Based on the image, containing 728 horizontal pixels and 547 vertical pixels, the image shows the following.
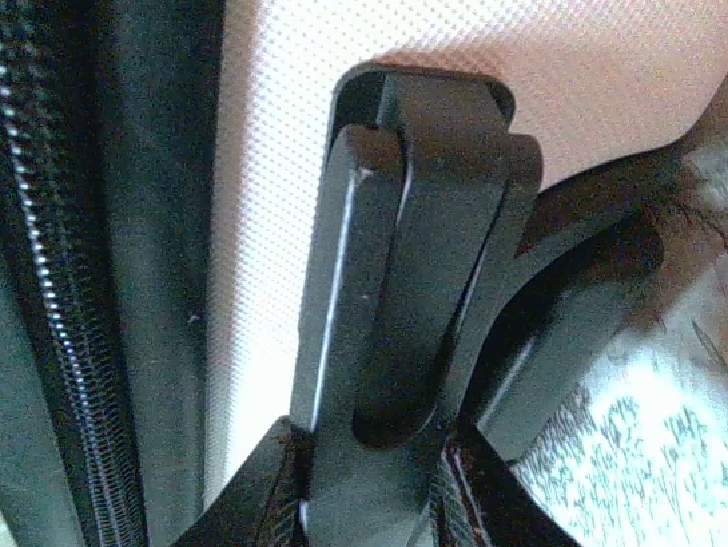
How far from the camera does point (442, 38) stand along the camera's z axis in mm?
70

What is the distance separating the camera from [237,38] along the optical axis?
6.8 cm

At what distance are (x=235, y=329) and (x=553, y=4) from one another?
0.073 metres

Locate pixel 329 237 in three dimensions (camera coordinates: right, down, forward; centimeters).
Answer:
(-0.4, -0.5, 6.5)

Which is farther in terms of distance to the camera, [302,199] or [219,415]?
[219,415]

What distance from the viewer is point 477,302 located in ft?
0.232

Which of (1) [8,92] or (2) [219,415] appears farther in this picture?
(2) [219,415]

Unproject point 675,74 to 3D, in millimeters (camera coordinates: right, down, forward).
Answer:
(52, -33, 86)

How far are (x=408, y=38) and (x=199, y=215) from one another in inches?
1.62

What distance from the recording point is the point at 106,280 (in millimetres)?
84

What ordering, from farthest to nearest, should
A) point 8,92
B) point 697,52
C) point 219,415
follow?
1. point 219,415
2. point 697,52
3. point 8,92

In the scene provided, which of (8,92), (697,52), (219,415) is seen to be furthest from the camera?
(219,415)

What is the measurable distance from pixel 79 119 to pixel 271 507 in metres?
0.058

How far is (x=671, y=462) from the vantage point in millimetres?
98

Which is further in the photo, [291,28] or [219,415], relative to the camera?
[219,415]

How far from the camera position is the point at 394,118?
2.57 inches

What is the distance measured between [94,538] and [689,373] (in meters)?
0.134

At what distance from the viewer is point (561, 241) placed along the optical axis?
3.42 inches

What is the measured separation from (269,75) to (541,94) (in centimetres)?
4.1

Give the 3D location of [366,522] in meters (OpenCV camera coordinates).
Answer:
(0.000, 0.043, 0.090)

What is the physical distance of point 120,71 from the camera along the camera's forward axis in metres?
0.067

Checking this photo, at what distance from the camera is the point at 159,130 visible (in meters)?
0.072

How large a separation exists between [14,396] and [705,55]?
0.442ft
